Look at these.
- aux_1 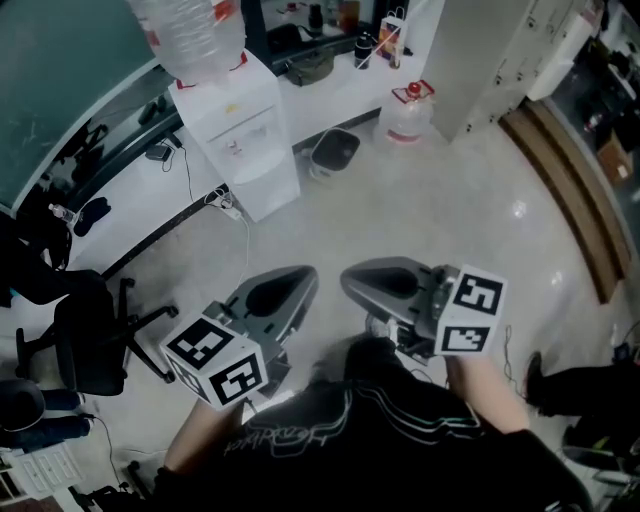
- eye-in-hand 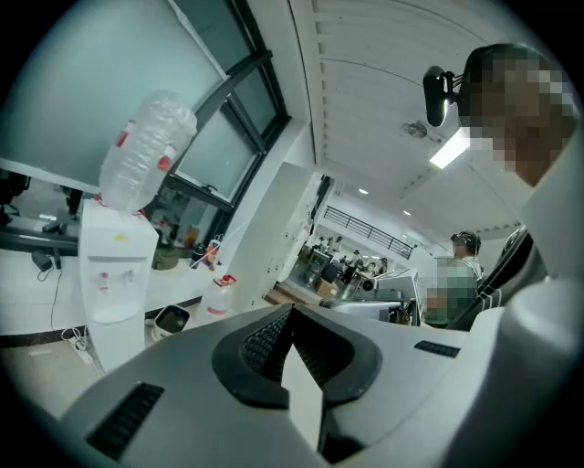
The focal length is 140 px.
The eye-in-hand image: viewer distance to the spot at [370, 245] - 6.17 m
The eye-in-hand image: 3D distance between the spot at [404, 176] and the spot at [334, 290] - 2.49 m
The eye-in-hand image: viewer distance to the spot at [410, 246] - 5.55 m
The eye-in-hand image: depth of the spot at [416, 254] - 5.35 m
